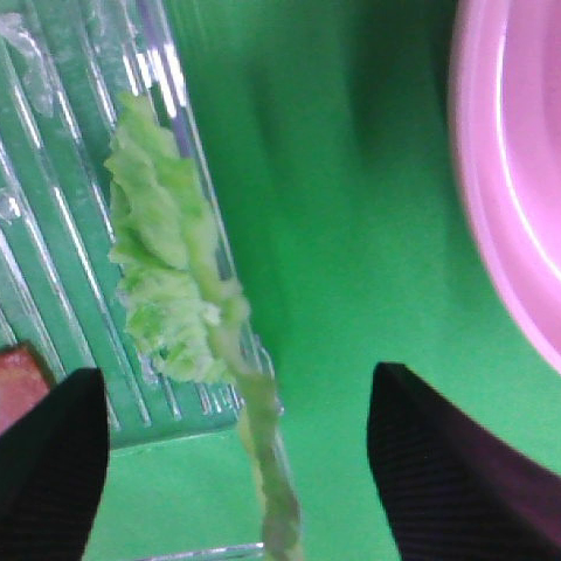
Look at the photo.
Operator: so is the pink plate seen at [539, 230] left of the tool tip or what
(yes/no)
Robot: No
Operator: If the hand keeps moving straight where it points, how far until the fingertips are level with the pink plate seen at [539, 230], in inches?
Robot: 1.8
